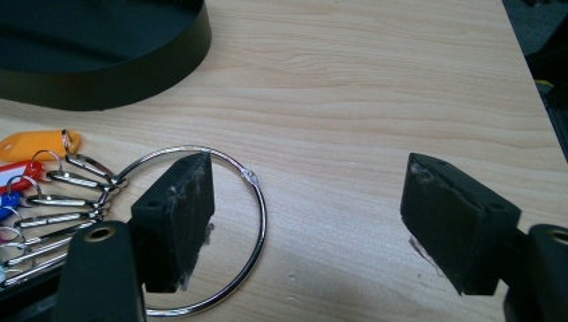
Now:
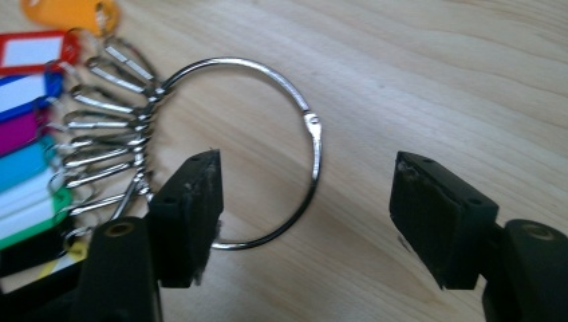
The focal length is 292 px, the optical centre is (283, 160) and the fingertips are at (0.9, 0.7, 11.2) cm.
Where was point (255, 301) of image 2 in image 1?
out of view
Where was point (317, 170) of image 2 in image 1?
[264, 211]
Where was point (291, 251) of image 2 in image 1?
[257, 299]
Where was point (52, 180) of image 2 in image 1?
out of view
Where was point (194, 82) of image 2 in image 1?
[145, 173]
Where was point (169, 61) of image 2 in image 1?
[122, 163]
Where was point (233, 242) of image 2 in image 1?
[192, 304]
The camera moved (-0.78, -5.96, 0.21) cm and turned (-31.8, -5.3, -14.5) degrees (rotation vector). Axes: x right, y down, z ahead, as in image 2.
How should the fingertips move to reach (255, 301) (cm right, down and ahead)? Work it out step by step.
Match in image 1: out of view, so can't triangulate
Depth by eye ≈ 13.4 cm
Right of the camera = (x - centre x) × depth / focal length = (255 - 283) × 13.4 / 292 = -1.3 cm
Down from the camera = (y - centre y) × depth / focal length = (301 - 160) × 13.4 / 292 = 6.5 cm
From the fingertips = (right, down, depth) - fingertips = (-1.3, 6.5, 13.4) - (0.9, 0.7, 11.2) = (-2.2, 5.8, 2.2) cm
Would the fingertips close on that exact spot? no
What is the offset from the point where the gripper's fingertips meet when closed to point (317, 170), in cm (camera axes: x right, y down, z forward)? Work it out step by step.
Match in image 1: (264, 211)
Lens distortion: small
With the camera's turn undone = (264, 211) rotated by (31.8, 5.3, 14.5) degrees = (300, 41)
Disparity in y = 41 - 170 = -129 px
Pixels from centre = 41 - 160 = -119 px
Depth = (focal length × move down - pixels from centre × move ahead) / disparity = (292 × (-5.96) - (-119) × 0.21) / (-129) = (-1740.32 - (-24.99)) / (-129) = -1715.33 / (-129) = 13.3 cm
Right of the camera = (x - centre x) × depth / focal length = (317 - 283) × 13.3 / 292 = 1.5 cm
Down from the camera = (y - centre y) × depth / focal length = (170 - 160) × 13.3 / 292 = 0.5 cm
From the fingertips = (right, down, depth) - fingertips = (1.5, 0.5, 13.3) - (0.9, 0.7, 11.2) = (0.6, -0.2, 2.1) cm
Would the fingertips close on that exact spot? no
